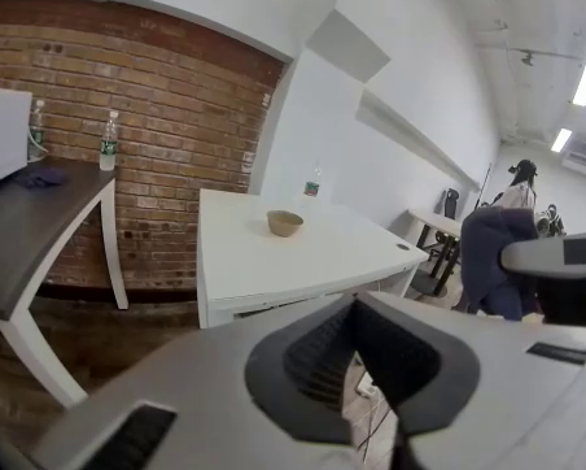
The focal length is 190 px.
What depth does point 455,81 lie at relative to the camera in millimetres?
1237

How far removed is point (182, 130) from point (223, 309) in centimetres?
80.0

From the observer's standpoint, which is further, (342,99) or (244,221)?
(342,99)

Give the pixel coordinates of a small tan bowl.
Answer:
(287,222)

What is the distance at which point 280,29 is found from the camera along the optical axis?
22.88 inches

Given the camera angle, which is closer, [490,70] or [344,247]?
[344,247]

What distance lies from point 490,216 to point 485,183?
5.396 meters

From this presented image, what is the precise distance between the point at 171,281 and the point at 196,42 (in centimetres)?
118.5

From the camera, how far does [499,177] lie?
3025 millimetres

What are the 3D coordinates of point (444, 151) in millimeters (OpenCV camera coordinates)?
(1696, -923, 1658)

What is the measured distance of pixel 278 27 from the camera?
57.4 cm

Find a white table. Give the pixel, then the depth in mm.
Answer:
[306,260], 523 mm

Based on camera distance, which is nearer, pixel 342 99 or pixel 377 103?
pixel 342 99

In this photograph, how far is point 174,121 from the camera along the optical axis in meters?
0.740

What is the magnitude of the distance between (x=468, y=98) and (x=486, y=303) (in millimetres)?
3067

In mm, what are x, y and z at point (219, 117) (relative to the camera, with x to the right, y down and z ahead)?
(-365, -524, 815)

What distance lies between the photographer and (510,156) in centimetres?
271.1

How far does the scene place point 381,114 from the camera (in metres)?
1.233

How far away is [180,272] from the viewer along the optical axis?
43.23 inches
